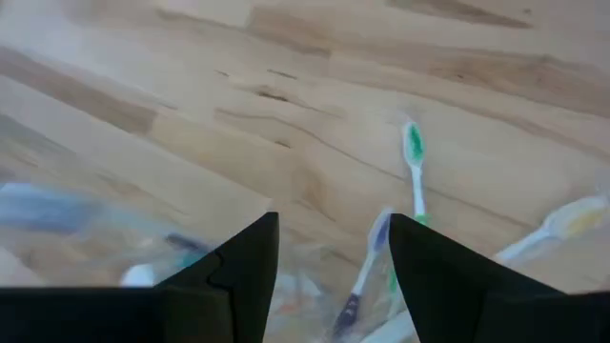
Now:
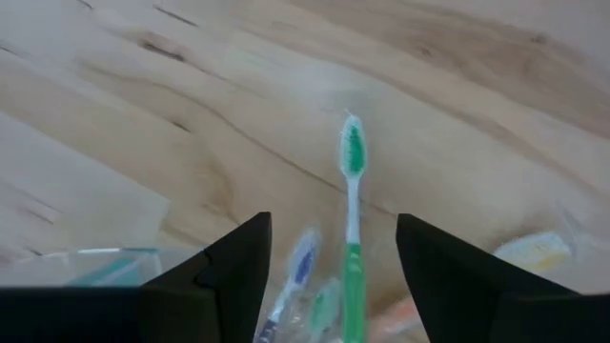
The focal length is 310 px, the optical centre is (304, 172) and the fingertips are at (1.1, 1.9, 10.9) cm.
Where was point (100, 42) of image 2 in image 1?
[231, 95]
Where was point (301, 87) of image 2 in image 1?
[371, 109]
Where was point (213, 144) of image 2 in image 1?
[306, 155]
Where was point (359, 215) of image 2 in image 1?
[422, 194]
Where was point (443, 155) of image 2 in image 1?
[486, 146]
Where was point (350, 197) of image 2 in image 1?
[414, 181]
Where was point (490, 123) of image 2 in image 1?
[520, 119]
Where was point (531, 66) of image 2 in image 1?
[544, 77]
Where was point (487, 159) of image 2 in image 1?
[523, 146]
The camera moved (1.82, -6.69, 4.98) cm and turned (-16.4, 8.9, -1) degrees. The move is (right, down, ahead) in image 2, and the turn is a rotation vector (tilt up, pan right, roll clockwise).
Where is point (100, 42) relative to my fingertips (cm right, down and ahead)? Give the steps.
Same point in image 1: (231, 95)
Lens distortion: small
With the camera's turn undone = (231, 95) rotated by (16.4, -8.9, 1) degrees = (167, -19)
Disparity in x = 167 − 100 = 67 px
Pixels from centre = 167 − 304 = -137 px
Depth = (focal length × move right − pixels from centre × move ahead) / disparity = (310 × 1.82 − (-137) × 4.98) / 67 = (564.2 − (-682.26)) / 67 = 1246.46 / 67 = 18.6 cm
Right of the camera ≈ -12.4 cm
Down from the camera ≈ -8.0 cm
From the fingertips = (right, down, depth) − fingertips = (-12.4, -8.0, 18.6) − (1.1, 1.9, 10.9) = (-13.5, -9.9, 7.7) cm
Between the fingers? no
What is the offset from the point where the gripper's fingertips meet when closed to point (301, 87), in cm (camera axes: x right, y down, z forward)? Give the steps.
Same point in image 1: (371, 109)
Lens distortion: small
With the camera's turn undone = (371, 109) rotated by (16.4, -8.9, 1) degrees = (328, 11)
Disparity in y = 11 − 87 = -76 px
Pixels from centre = 11 − 172 = -161 px
Depth = (focal length × move down − pixels from centre × move ahead) / disparity = (310 × (-6.69) − (-161) × 4.98) / (-76) = (-2073.9 − (-801.78)) / (-76) = -1272.12 / (-76) = 16.7 cm
Right of the camera = (x − centre x) × depth / focal length = (301 − 304) × 16.7 / 310 = -0.2 cm
Down from the camera = (y − centre y) × depth / focal length = (87 − 172) × 16.7 / 310 = -4.6 cm
From the fingertips = (right, down, depth) − fingertips = (-0.2, -4.6, 16.7) − (1.1, 1.9, 10.9) = (-1.3, -6.5, 5.8) cm
Between the fingers? no
